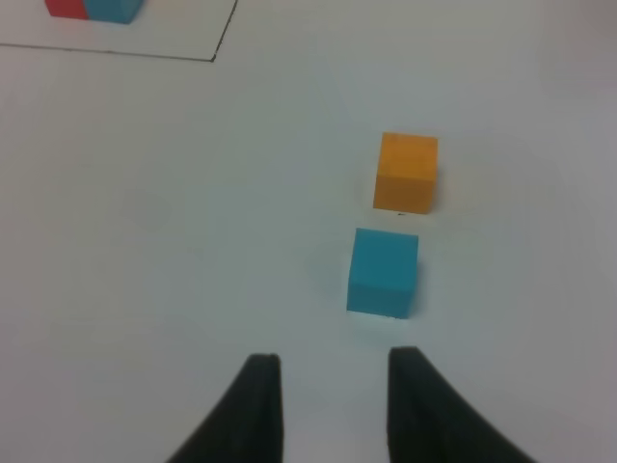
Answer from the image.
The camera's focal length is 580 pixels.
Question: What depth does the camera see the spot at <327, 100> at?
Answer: 512 mm.

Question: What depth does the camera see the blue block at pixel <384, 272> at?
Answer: 357 mm.

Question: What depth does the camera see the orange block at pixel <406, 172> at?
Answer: 403 mm.

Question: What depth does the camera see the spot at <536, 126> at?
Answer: 483 mm.

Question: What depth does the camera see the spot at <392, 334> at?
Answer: 371 mm.

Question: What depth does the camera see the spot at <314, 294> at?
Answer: 391 mm.

